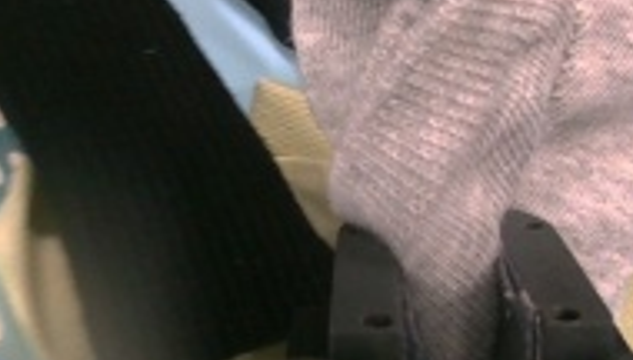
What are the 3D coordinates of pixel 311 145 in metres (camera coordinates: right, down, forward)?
(-0.001, -0.008, 0.181)

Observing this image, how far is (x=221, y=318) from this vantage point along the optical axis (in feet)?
0.485

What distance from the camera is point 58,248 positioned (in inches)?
5.62

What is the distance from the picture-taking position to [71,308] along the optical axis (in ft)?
0.455

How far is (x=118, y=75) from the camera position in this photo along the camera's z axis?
6.45 inches

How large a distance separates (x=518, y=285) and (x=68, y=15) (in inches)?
4.95

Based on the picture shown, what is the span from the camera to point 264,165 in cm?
16.6

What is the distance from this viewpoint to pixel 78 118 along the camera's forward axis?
0.515 ft

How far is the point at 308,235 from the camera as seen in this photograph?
0.162m

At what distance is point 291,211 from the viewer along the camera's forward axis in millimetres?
163

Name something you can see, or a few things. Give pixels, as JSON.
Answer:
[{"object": "light grey sock", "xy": [521, 78]}]

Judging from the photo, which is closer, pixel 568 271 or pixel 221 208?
pixel 568 271

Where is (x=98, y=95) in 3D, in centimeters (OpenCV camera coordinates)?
(-4.6, -1.8, 16.0)

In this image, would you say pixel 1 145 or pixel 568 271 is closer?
pixel 568 271

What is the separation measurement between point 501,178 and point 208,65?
0.098 meters
